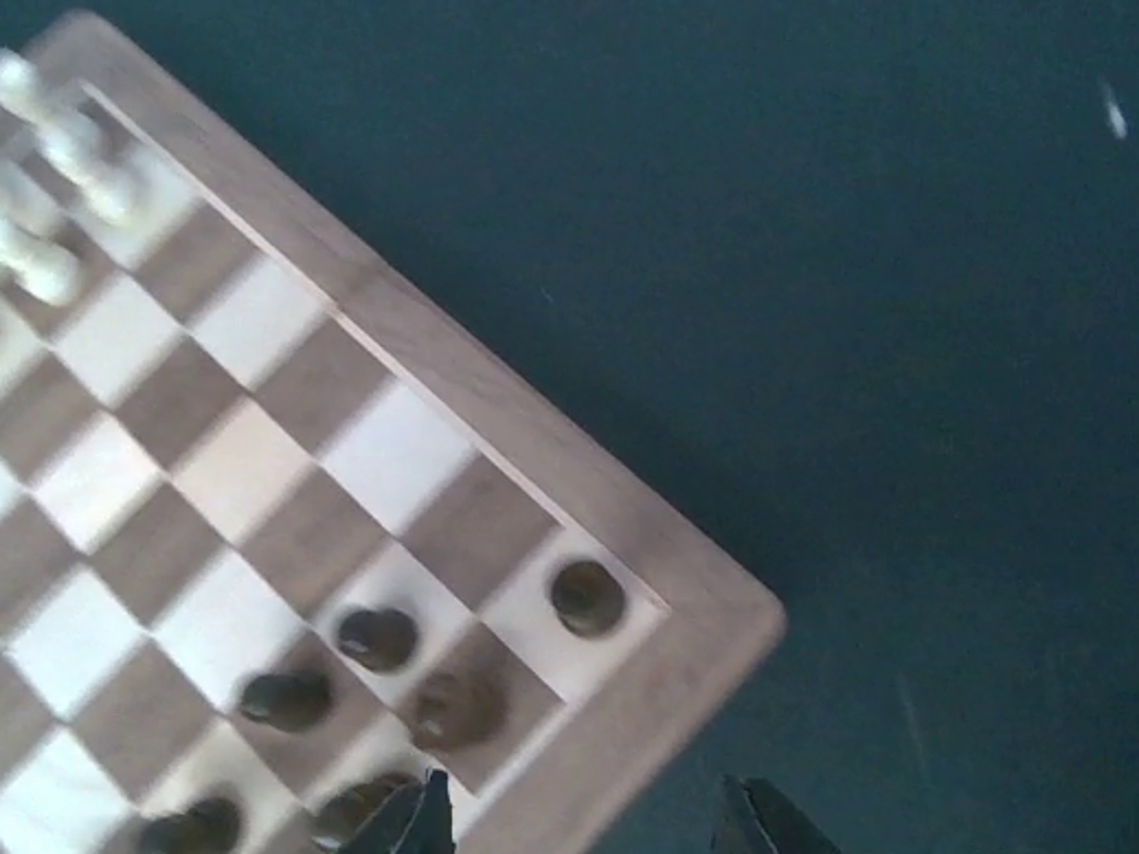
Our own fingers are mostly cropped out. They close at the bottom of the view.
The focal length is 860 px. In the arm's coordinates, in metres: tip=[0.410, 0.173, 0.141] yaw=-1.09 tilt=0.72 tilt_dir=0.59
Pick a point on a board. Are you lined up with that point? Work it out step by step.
Board: at (238, 448)
Going straight down, the gripper lands at: (624, 792)
Error right in the picture ≈ -0.100 m
Error up in the picture ≈ 0.087 m
Picture right, in the arm's axes = (cos(yaw), sin(yaw)) = (cos(-1.09), sin(-1.09)) = (0.462, -0.887)
Picture up, in the arm's axes = (-sin(yaw), cos(yaw)) = (0.887, 0.462)
Move = error right × picture right + error up × picture up = -0.100 × (0.462, -0.887) + 0.087 × (0.887, 0.462) = (0.031, 0.129) m
Target = tip + move = (0.410, 0.173) + (0.031, 0.129) = (0.441, 0.302) m
Distance to move = √(0.031² + 0.129²) = 0.133 m
Lined up (within 0.02 m)? 0.133 ≥ 0.02, so no
